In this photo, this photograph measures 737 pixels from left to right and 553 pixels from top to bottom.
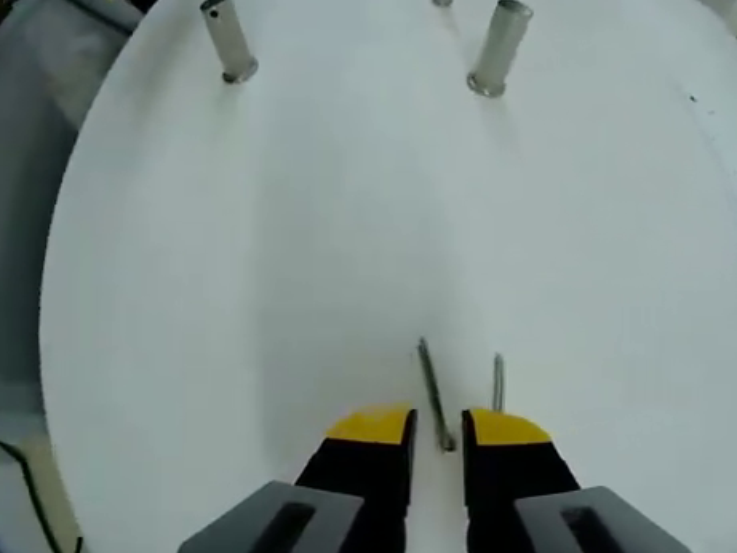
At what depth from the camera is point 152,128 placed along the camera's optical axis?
0.184 m

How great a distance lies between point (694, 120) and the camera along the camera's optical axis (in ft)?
0.586

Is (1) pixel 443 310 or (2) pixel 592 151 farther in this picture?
(2) pixel 592 151

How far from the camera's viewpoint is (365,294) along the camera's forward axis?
150 mm

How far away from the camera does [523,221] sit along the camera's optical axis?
0.514 feet

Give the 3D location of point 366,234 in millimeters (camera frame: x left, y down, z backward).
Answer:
(1, -20, -158)

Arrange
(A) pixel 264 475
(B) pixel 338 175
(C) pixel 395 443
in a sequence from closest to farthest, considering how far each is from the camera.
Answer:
1. (C) pixel 395 443
2. (A) pixel 264 475
3. (B) pixel 338 175

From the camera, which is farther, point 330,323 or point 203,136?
point 203,136

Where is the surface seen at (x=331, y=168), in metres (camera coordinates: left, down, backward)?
(0.020, -0.055, -0.168)

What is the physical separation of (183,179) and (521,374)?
206mm

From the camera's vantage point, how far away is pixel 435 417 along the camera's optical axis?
5.33 inches

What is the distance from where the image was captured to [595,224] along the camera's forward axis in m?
0.155

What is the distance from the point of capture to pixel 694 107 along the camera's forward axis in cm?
18.4

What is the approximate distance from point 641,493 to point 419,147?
0.773 ft

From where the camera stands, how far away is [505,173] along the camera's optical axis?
164 mm

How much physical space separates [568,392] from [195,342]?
7.04 inches

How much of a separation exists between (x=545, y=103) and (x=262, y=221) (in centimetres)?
18.7

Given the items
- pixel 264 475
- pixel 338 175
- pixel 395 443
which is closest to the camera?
pixel 395 443

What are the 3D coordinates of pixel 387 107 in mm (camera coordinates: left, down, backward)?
(-8, -96, -178)

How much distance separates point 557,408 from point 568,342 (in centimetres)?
3.3

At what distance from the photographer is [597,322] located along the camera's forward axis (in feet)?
0.464

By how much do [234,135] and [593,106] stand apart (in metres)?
0.240
